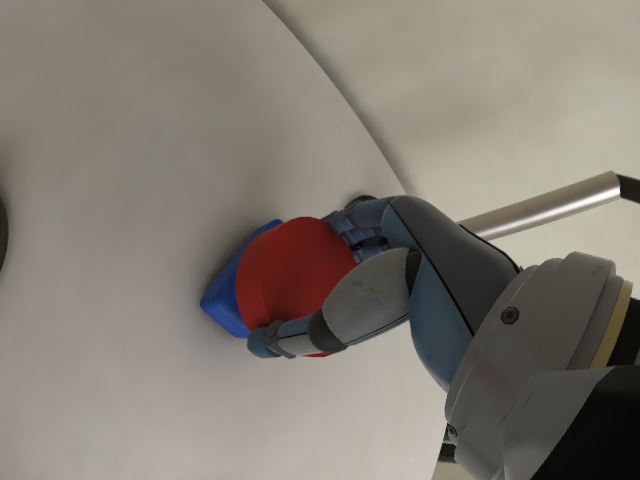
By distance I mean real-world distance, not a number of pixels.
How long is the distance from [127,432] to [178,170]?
8.56 inches

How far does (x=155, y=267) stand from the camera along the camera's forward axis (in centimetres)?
17.0

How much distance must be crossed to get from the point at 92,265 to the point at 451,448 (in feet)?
6.821

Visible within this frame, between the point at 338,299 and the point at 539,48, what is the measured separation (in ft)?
1.888

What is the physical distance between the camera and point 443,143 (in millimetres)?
487

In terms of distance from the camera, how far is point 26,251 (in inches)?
3.74

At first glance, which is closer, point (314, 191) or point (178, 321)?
point (178, 321)

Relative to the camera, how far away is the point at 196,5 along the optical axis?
9.76 inches

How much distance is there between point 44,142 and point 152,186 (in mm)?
109

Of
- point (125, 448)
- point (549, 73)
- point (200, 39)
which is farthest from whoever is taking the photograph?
point (549, 73)

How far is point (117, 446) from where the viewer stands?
0.102 metres

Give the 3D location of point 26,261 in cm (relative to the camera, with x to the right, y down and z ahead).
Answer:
(-19.8, 1.4, 9.4)

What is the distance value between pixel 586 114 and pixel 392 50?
16.96 inches

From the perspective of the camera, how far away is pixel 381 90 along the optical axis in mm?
469

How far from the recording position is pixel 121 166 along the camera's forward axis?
0.162 meters

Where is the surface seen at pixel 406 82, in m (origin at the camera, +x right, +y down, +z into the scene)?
(0.173, -0.315, 0.437)

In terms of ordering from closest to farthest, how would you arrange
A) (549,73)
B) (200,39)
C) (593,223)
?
(200,39) < (549,73) < (593,223)

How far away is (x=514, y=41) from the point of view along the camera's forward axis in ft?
0.925

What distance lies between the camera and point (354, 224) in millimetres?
154

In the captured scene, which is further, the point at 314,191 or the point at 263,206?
the point at 314,191

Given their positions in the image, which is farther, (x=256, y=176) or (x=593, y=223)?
(x=593, y=223)

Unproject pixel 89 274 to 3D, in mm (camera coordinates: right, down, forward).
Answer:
(-160, 24, 130)

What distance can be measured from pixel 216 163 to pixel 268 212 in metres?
0.074
